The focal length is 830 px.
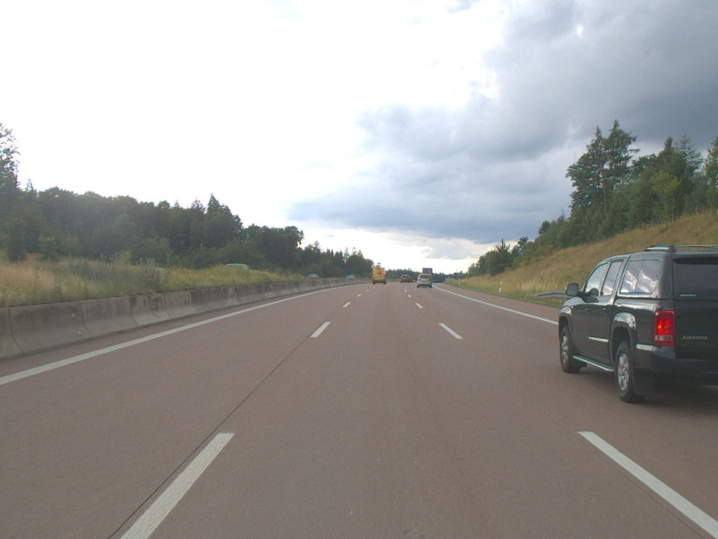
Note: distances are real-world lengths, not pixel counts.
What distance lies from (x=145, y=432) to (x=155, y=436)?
30 centimetres

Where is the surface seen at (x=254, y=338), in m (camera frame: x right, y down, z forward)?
(-2.38, 1.50, 19.13)

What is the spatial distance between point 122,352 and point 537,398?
8.58 m

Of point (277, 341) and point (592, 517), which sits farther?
point (277, 341)

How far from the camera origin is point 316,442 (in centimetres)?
761

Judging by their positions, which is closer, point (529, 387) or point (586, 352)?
point (529, 387)

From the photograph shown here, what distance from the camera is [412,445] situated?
7379mm

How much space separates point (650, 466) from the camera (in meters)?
6.63

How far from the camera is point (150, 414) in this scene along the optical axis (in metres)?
8.96

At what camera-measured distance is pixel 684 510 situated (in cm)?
544

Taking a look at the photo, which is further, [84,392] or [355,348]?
[355,348]

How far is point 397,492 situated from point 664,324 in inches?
167

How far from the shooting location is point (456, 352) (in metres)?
16.2

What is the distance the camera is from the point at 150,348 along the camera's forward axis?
16.4 m

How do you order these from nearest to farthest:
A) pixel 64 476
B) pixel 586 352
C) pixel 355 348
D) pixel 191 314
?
pixel 64 476
pixel 586 352
pixel 355 348
pixel 191 314

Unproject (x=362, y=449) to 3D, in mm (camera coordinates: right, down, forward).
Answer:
(35, 1504, 7307)

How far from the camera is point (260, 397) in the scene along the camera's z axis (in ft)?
33.3

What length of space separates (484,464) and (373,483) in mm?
1147

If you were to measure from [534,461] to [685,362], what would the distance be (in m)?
2.32

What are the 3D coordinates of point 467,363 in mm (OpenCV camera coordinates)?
(1861, 1529, 14266)

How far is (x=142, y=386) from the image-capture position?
36.1ft

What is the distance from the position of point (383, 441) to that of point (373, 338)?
37.9ft

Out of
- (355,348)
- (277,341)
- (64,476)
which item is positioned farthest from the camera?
(277,341)
